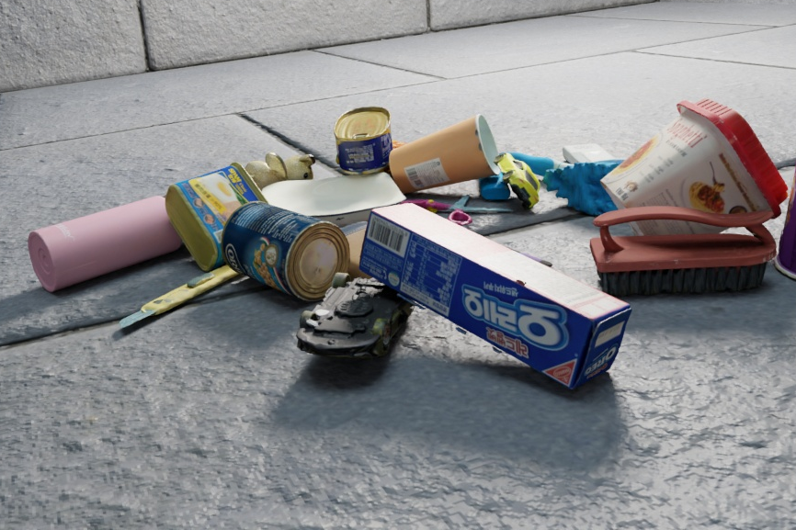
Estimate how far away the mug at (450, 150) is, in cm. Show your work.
Edge pixels: (394, 181), (494, 141)
Physical size ≈ 13.4 cm
Size in pixels = √((494 - 394)² + (181 - 141)²) = 108 px
Focal length ≈ 840 px
Depth = focal length · physical size / size in pixels = 840 · 13.4 / 108 = 104.2 cm
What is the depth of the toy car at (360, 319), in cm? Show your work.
Edge pixels: (301, 314), (410, 314)
Physical size ≈ 8.6 cm
Size in pixels = 410 - 301 = 109 px
Depth = focal length · physical size / size in pixels = 840 · 8.6 / 109 = 66.3 cm
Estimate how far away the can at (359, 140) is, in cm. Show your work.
Edge pixels: (363, 107), (363, 174)
Physical size ≈ 8.8 cm
Size in pixels = 174 - 107 = 67 px
Depth = focal length · physical size / size in pixels = 840 · 8.8 / 67 = 110.3 cm
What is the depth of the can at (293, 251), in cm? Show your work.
Edge pixels: (228, 219), (347, 271)
Physical size ≈ 12.2 cm
Size in pixels = √((347 - 228)² + (271 - 219)²) = 130 px
Depth = focal length · physical size / size in pixels = 840 · 12.2 / 130 = 78.8 cm
